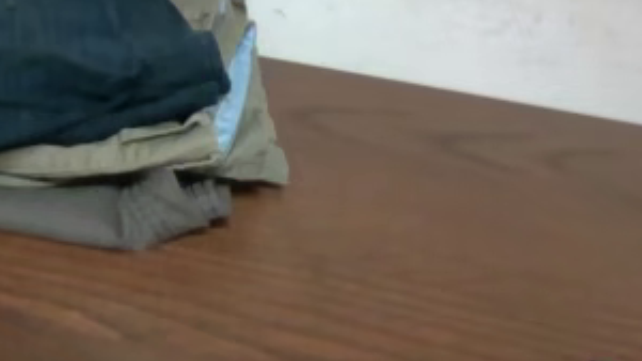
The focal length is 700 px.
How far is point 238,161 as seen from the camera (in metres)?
0.397

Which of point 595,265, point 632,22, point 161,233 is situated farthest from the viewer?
point 632,22

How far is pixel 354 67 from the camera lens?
2.043 feet

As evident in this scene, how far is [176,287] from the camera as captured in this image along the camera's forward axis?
1.144 feet

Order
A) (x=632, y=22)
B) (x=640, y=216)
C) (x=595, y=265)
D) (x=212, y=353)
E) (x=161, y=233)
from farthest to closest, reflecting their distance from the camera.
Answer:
(x=632, y=22), (x=640, y=216), (x=595, y=265), (x=161, y=233), (x=212, y=353)

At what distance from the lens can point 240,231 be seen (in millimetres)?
400

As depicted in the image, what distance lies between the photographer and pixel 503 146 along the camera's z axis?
22.56 inches

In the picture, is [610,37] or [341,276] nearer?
[341,276]

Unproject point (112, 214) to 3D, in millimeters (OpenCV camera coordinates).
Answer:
(-110, 18, 356)

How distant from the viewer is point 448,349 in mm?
362

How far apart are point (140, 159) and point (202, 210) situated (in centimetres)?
4.4

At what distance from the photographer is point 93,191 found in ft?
1.174

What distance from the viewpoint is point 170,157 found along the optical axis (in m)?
0.358

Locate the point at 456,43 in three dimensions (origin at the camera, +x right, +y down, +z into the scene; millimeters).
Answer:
(116, -119, 617)

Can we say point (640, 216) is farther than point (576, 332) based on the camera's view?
Yes

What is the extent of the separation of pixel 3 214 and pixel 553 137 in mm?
449

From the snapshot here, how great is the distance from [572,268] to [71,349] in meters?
0.306

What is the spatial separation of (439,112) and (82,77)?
1.083 ft

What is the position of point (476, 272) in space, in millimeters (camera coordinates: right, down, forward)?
(89, 54, 422)

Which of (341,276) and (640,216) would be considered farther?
(640,216)

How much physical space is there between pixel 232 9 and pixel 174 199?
0.720 ft

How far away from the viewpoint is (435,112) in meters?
0.598

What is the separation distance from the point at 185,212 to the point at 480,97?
364 mm
